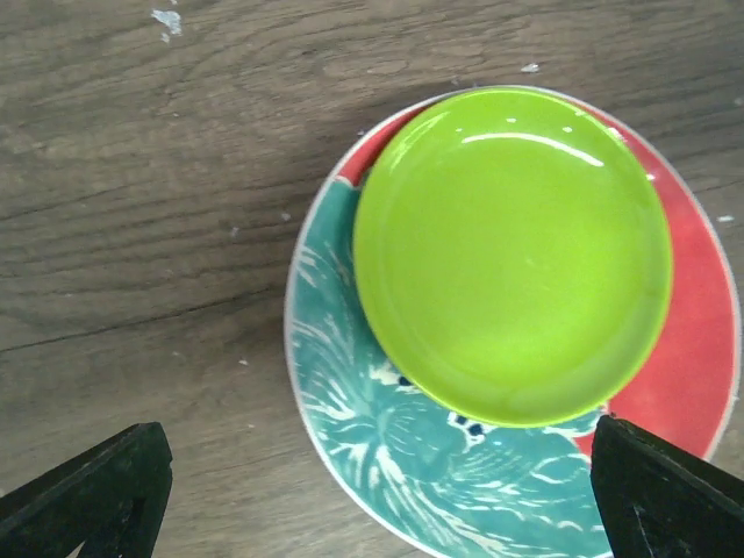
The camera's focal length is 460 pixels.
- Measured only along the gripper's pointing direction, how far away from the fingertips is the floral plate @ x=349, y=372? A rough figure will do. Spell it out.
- Eighty-eight millimetres.
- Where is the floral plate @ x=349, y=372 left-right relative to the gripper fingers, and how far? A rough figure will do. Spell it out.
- Left: twelve millimetres.
